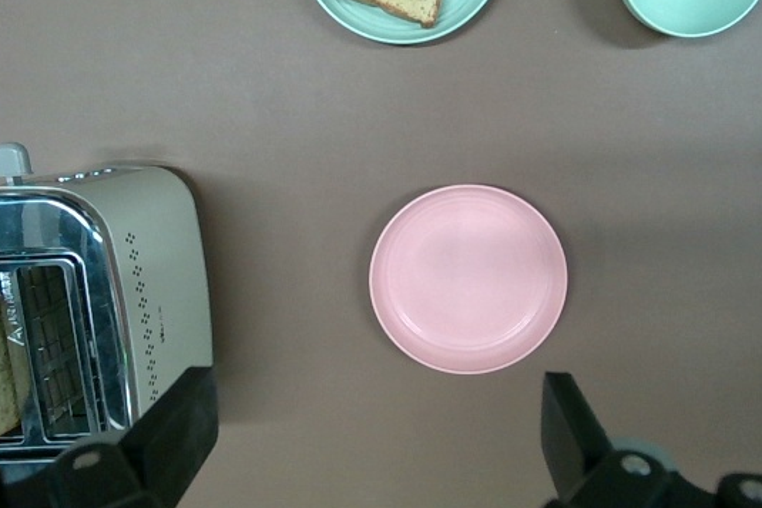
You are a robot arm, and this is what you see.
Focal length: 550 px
[request] If the pink plate at 470,263 stays put, which way does the toaster go to reach it, right or left?
[reply] right
[request] gripper goes 5.1 in forward, fingertips short of the toaster? True or false?
[reply] true
[request] Is 7.3 in of forward travel enough to carry the fingertips beyond the point where they line up with the pink plate at 470,263? True or false?
[reply] false
